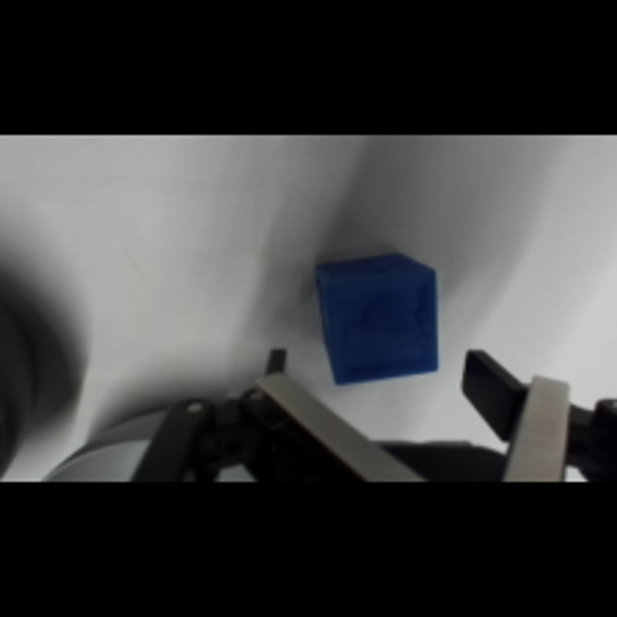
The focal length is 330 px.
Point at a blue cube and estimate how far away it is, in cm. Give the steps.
Position in the image: (378, 312)
Edges: (323, 326), (437, 309)
Size in pixels = sqrt((437 - 323)^2 + (326 - 309)^2) = 115 px
Physical size ≈ 5.4 cm
Depth = focal length * physical size / size in pixels = 330 * 5.4 / 115 = 15.5 cm
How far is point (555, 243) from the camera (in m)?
0.20
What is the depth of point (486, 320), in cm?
21.7
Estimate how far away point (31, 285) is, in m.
0.19
